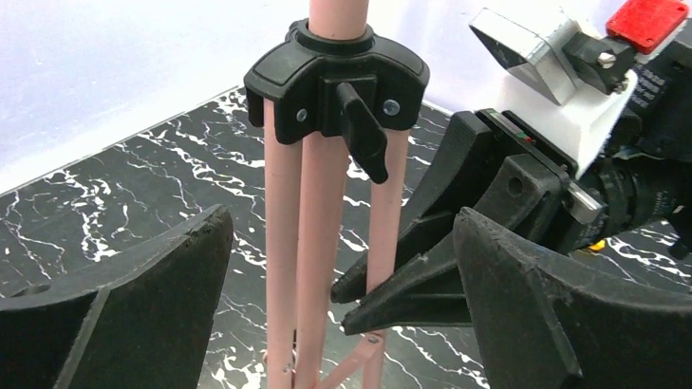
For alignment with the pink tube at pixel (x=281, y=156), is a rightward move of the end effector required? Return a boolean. False
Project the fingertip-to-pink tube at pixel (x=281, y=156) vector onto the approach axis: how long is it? Around 0.017 metres.
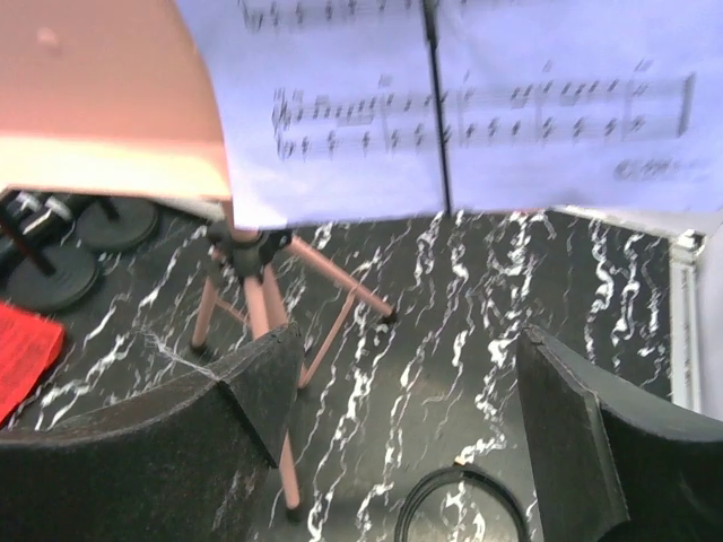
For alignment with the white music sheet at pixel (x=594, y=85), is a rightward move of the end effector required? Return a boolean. True
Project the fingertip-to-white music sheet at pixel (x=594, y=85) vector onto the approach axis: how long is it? Around 0.097 metres.
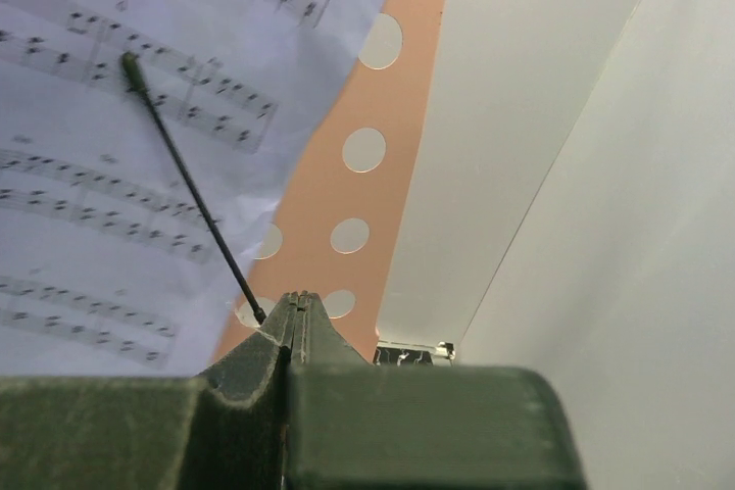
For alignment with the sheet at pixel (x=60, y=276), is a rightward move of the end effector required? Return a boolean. False
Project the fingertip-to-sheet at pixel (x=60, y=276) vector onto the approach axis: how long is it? Around 0.025 metres.
